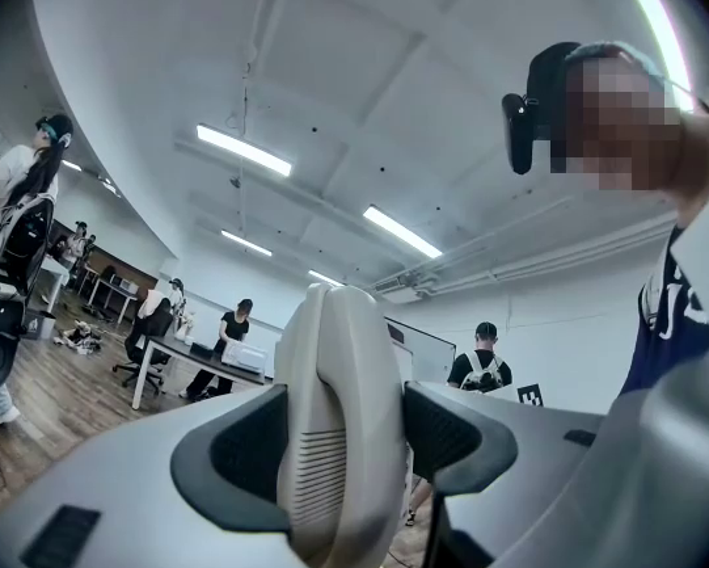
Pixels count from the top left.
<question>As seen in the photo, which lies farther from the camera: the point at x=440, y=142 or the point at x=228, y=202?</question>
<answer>point at x=228, y=202</answer>
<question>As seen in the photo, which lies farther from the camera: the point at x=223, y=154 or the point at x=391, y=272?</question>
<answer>point at x=391, y=272</answer>
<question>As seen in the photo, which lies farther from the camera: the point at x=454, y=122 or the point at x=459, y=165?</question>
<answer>point at x=459, y=165</answer>
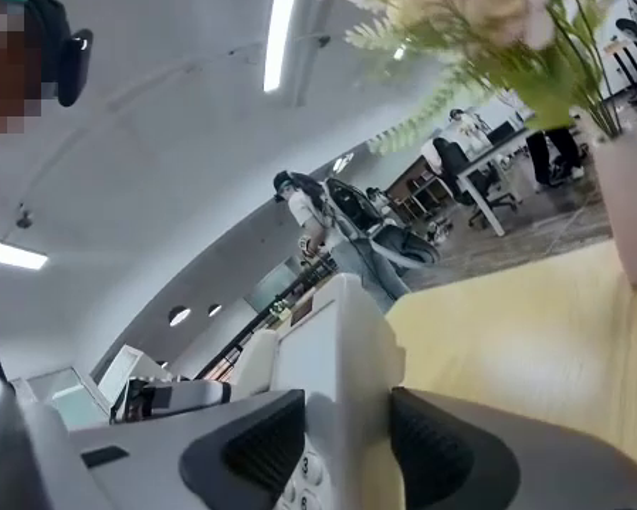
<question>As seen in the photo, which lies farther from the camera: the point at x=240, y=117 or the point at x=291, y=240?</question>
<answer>point at x=291, y=240</answer>
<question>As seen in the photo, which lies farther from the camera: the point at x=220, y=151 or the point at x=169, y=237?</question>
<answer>point at x=220, y=151</answer>
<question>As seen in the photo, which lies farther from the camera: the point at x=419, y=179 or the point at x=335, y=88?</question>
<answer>point at x=419, y=179</answer>
